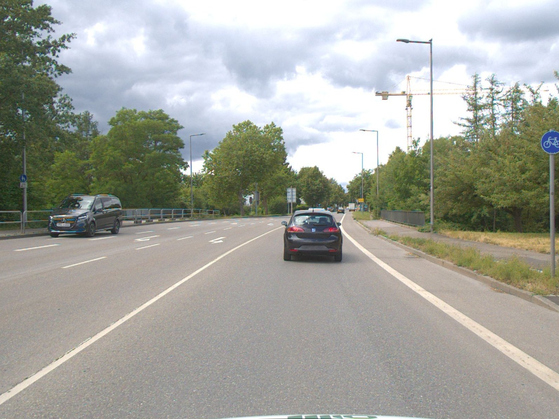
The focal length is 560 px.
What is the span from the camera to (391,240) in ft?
84.7

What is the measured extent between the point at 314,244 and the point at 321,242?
0.24m

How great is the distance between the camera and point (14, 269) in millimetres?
12806

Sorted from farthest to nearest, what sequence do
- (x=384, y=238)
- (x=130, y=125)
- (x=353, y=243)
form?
1. (x=130, y=125)
2. (x=384, y=238)
3. (x=353, y=243)

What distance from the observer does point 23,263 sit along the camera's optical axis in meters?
14.2

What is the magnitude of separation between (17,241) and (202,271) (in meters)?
12.2

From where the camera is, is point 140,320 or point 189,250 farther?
point 189,250

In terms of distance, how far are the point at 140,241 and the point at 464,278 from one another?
14665mm

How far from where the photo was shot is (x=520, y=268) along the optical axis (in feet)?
34.9

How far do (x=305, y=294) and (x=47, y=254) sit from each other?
996cm

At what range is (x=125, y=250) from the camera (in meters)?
18.4

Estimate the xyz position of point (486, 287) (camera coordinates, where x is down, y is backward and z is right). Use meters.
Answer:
(1.44, -10.84, 4.02)

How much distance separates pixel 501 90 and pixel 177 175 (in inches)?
1486

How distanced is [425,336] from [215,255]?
1079 cm

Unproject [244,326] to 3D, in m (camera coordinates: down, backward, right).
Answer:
(1.41, -7.19, -0.44)

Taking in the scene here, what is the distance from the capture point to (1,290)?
9.57 m

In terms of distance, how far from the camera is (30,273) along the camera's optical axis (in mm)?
12305

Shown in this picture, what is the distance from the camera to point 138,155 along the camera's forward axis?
197ft

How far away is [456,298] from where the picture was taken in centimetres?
945

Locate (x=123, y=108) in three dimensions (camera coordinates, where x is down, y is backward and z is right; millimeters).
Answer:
(-10711, -63622, -17388)

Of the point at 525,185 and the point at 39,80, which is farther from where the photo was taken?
the point at 39,80

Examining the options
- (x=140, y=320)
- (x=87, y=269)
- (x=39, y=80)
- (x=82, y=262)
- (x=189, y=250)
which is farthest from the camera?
(x=39, y=80)

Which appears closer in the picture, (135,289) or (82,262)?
(135,289)
